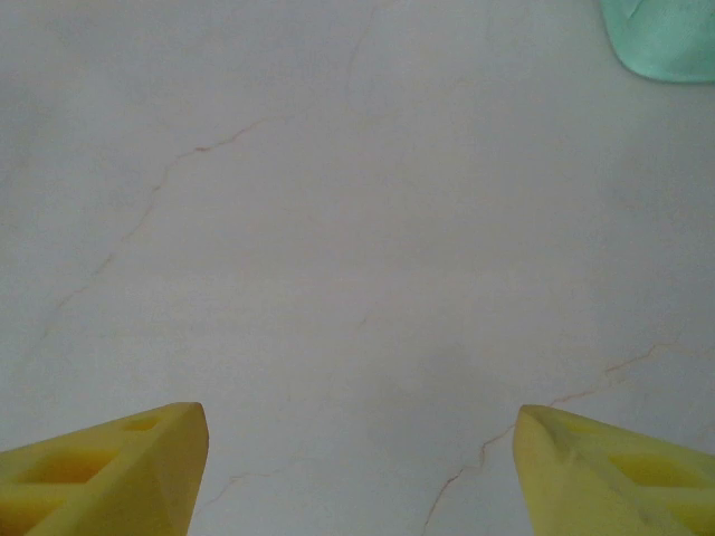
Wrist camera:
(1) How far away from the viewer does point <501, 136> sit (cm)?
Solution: 26.1
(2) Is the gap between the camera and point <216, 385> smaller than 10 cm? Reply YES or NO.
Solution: NO.
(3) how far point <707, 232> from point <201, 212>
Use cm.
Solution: 29.3
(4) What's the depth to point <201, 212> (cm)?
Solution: 28.8
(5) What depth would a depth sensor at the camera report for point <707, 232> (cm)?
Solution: 22.9
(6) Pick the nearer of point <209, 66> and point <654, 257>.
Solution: point <654, 257>
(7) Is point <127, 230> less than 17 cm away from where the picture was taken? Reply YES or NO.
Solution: NO.
